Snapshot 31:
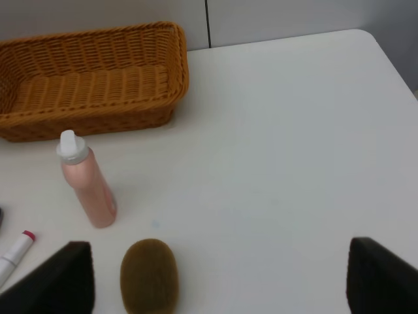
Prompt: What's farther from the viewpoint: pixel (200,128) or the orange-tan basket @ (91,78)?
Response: the orange-tan basket @ (91,78)

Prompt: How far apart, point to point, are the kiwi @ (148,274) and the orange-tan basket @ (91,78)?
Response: 37.4 centimetres

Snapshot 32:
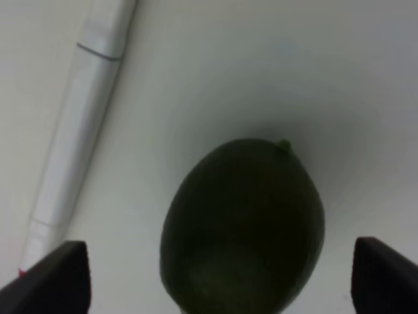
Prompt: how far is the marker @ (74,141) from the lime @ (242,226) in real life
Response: 10.1 centimetres

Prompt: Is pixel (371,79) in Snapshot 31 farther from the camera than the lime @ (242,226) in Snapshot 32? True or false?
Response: true

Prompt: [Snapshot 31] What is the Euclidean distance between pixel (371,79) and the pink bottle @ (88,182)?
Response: 42.1 centimetres

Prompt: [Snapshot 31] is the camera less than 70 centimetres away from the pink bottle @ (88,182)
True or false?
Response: true

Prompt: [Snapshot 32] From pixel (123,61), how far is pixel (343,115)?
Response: 10.2 centimetres

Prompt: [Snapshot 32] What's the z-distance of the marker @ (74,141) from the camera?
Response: 18.9 centimetres

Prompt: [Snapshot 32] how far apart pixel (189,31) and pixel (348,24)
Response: 6.7 centimetres

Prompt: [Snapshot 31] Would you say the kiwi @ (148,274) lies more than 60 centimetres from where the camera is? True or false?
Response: false

